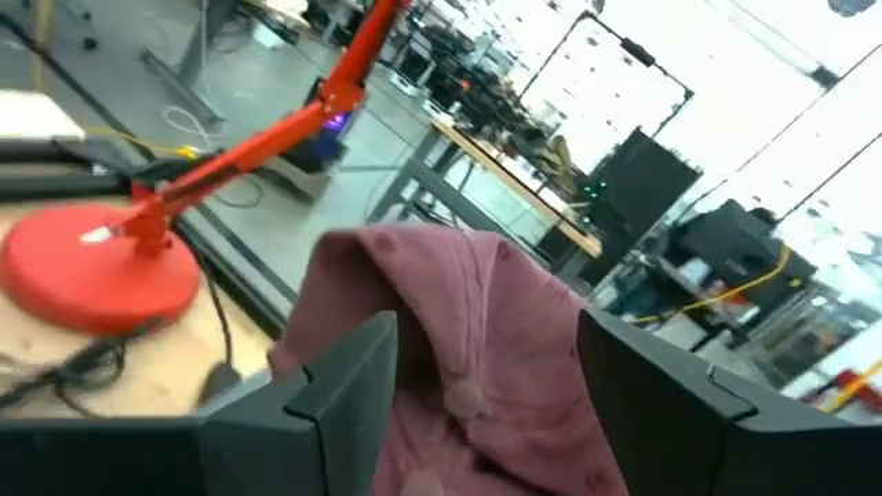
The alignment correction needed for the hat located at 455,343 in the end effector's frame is 0.006 meters to the left and 0.042 meters down.
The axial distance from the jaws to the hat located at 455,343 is 0.059 meters.
